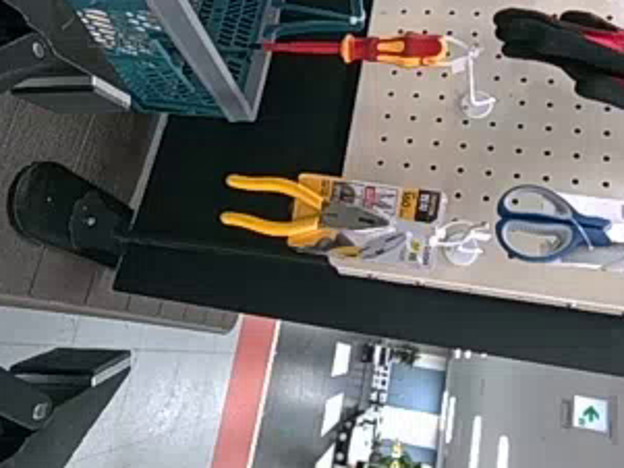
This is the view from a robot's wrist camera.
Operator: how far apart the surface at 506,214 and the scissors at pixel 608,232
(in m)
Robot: Roughly 0.08 m.
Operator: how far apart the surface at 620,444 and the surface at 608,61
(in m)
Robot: Roughly 4.18 m.
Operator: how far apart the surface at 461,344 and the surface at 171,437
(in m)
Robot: Roughly 2.42 m.
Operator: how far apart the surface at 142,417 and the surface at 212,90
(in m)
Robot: Roughly 2.12 m.
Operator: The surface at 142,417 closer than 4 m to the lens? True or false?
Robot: True.
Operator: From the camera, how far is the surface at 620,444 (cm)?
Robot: Roughly 343 cm.
